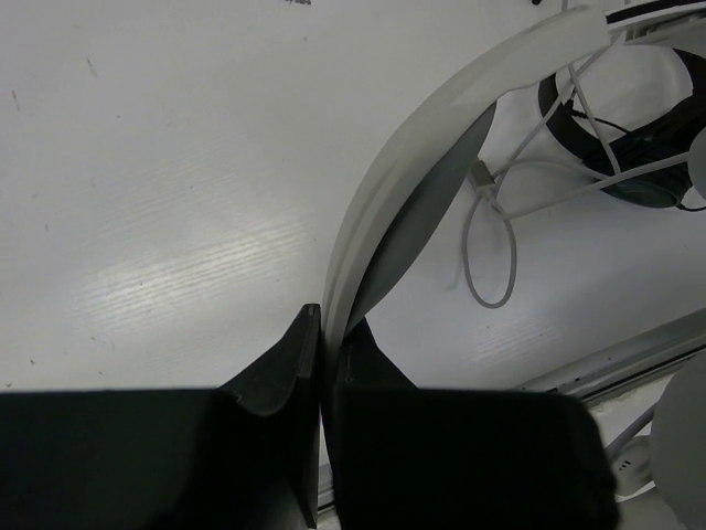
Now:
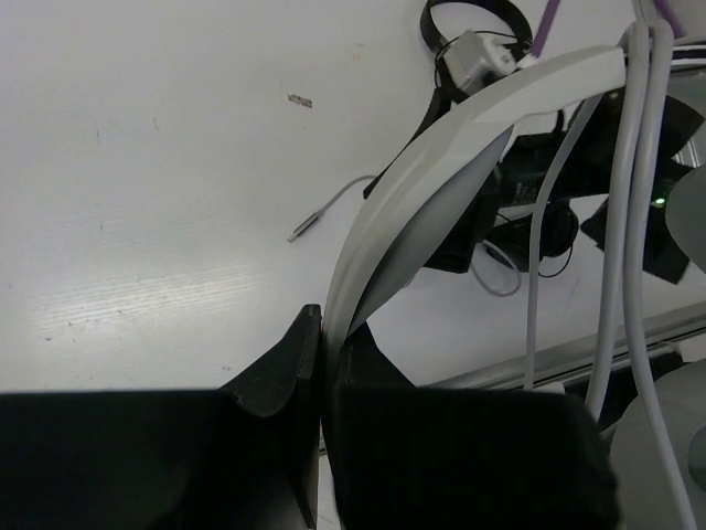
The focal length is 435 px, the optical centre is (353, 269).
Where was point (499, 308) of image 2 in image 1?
[619, 264]
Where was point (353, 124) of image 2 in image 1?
[376, 19]
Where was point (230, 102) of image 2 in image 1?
[190, 15]
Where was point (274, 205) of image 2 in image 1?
[277, 161]
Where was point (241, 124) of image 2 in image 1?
[211, 46]
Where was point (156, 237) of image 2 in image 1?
[121, 231]
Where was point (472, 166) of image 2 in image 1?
moved
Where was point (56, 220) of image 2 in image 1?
out of view
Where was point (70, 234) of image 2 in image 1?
[6, 243]
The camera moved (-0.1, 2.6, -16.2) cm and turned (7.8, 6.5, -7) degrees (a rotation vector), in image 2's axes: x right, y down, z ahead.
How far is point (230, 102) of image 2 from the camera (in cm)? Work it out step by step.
Match in image 1: (190, 15)
Lens distortion: small
Corrected for the turn = (190, 15) rotated by (-7.8, -6.5, 7) degrees = (174, 60)
Parallax in x = 174 - 230 = -56 px
Pixels from centre = 174 - 353 = -179 px
Depth = (focal length * move right - pixels from centre * move ahead) / parallax = (435 * (-0.1) - (-179) * (-16.2)) / (-56) = (-43.5 - 2899.8) / (-56) = -2943.3 / (-56) = 52.6 cm
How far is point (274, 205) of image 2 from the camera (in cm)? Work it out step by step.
Match in image 1: (277, 161)
Lens distortion: small
Corrected for the turn = (277, 161) rotated by (-7.8, -6.5, 7) degrees = (238, 209)
Parallax in x = 238 - 274 = -36 px
Pixels from centre = 238 - 353 = -115 px
Depth = (focal length * move right - pixels from centre * move ahead) / parallax = (435 * (-0.1) - (-115) * (-16.2)) / (-36) = (-43.5 - 1863) / (-36) = -1906.5 / (-36) = 53.0 cm
